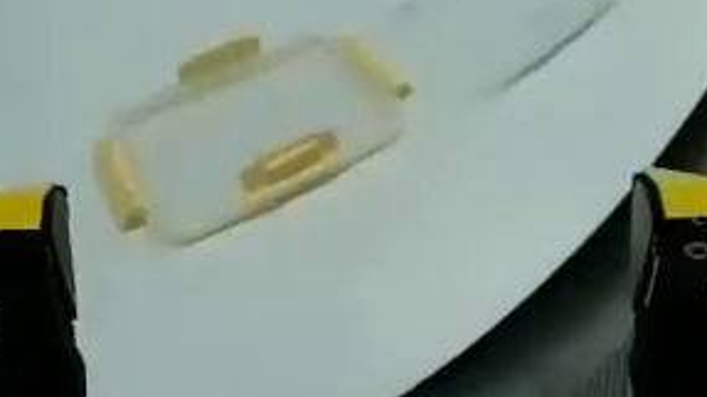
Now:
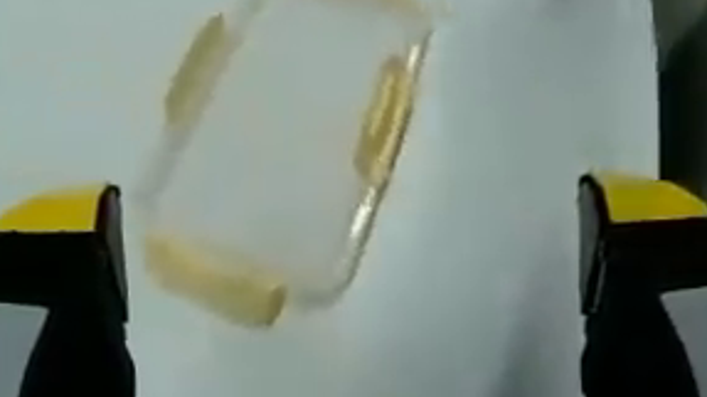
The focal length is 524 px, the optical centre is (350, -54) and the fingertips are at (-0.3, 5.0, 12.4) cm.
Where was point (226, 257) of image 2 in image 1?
[133, 174]
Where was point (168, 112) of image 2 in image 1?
[180, 76]
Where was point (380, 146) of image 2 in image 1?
[274, 181]
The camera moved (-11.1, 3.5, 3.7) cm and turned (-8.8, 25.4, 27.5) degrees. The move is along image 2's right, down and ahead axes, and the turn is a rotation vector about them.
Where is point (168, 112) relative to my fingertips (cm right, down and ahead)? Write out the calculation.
In image 1: (180, 76)
Lens distortion: large, but it mostly cancels out here
Without the rotation = (180, 76) rotated by (8.8, -25.4, -27.5) degrees = (-29, 155)
Disparity in x = -29 − 168 = -197 px
Pixels from centre = -29 − 350 = -379 px
Depth = (focal length × move right − pixels from centre × move ahead) ÷ disparity = (524 × (-11.1) − (-379) × 3.7) ÷ (-197) = (-5816.4 − (-1402.3)) ÷ (-197) = -4414.1 ÷ (-197) = 22.4 cm
Right of the camera ≈ -8.4 cm
Down from the camera ≈ 7.7 cm
Offset = (right, down, depth) − fingertips = (-8.4, 7.7, 22.4) − (-0.3, 5.0, 12.4) = (-8.1, 2.7, 10.0) cm
If I closed now, would that point be between the fingertips? no
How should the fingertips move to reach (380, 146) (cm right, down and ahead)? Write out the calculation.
In image 1: (274, 181)
Lens distortion: large, but it mostly cancels out here
Without the rotation = (274, 181) rotated by (8.8, -25.4, -27.5) degrees = (142, 179)
Disparity in x = 142 − 380 = -238 px
Pixels from centre = 142 − 350 = -208 px
Depth = (focal length × move right − pixels from centre × move ahead) ÷ disparity = (524 × (-11.1) − (-208) × 3.7) ÷ (-238) = (-5816.4 − (-769.6)) ÷ (-238) = -5046.8 ÷ (-238) = 21.2 cm
Right of the camera ≈ 1.3 cm
Down from the camera ≈ 8.5 cm
Offset = (right, down, depth) − fingertips = (1.3, 8.5, 21.2) − (-0.3, 5.0, 12.4) = (1.6, 3.5, 8.8) cm
If I closed now, would that point be between the fingertips? no
